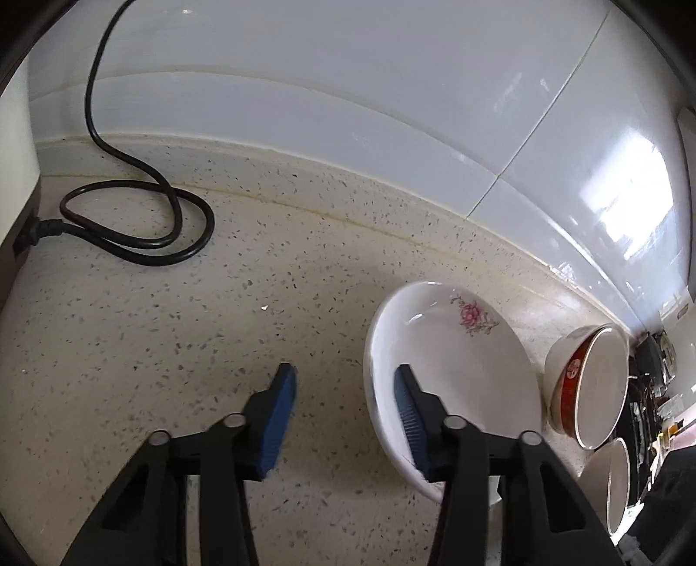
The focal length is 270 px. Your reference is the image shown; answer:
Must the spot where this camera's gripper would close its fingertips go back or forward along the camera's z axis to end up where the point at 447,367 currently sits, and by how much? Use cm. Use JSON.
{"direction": "forward", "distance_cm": 3.2}

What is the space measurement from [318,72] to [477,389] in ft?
0.78

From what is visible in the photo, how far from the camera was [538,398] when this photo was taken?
0.14 metres

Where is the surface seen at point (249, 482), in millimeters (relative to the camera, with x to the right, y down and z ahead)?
(-41, 79, 90)

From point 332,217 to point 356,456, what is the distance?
0.17 metres

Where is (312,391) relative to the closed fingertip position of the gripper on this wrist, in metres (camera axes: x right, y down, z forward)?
(-0.015, 0.011, -0.004)

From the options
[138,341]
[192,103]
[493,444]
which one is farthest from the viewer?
[192,103]

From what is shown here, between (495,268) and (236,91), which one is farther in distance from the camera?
(495,268)

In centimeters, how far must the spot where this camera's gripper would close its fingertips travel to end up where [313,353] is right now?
1.9

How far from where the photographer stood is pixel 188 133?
0.475 feet

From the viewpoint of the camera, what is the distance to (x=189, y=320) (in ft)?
0.40

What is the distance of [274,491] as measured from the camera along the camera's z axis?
0.09 meters

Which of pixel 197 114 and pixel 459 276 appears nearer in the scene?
pixel 197 114

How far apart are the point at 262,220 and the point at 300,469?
0.16m

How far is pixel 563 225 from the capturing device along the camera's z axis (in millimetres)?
220

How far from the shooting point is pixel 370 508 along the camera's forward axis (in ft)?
0.32

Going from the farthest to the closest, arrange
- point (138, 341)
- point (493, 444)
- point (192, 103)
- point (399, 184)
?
point (399, 184), point (192, 103), point (138, 341), point (493, 444)

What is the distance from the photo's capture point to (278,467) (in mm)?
98

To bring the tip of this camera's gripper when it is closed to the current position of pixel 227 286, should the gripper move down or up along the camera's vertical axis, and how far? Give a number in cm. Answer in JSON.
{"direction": "up", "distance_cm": 4.2}

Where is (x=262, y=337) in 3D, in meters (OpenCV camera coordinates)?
(-0.042, 0.020, 0.133)

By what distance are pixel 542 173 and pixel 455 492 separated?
10.17 inches

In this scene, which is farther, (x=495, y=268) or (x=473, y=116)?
(x=495, y=268)

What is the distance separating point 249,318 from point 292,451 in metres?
0.07

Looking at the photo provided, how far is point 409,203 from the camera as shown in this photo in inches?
7.94

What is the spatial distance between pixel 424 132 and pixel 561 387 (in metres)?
0.22

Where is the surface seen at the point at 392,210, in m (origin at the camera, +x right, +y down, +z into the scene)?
(0.040, -0.073, 0.206)

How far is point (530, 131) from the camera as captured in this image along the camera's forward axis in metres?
0.14
